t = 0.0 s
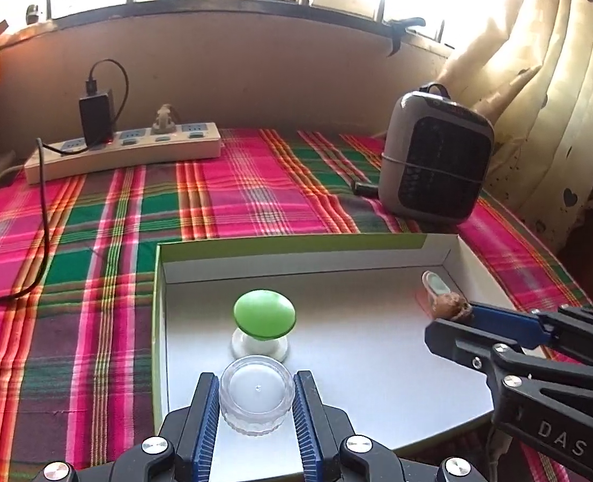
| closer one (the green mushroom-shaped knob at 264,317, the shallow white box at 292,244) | the green mushroom-shaped knob |
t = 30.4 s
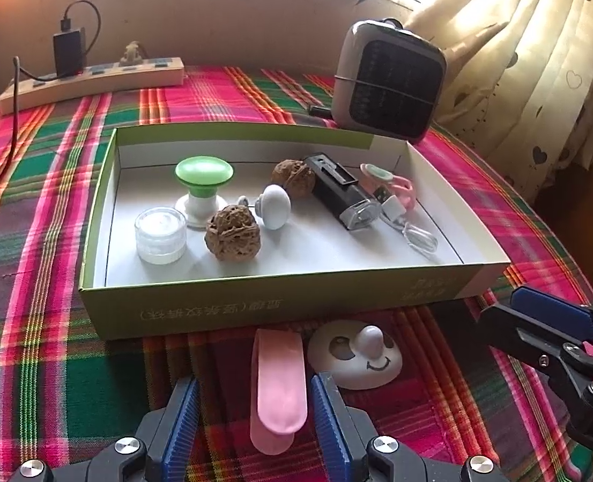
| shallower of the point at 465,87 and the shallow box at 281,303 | the shallow box at 281,303 |
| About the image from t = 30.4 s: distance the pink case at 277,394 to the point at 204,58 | 565 mm |
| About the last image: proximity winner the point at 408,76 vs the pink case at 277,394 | the pink case at 277,394 |
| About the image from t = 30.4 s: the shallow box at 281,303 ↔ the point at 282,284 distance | 14 mm |
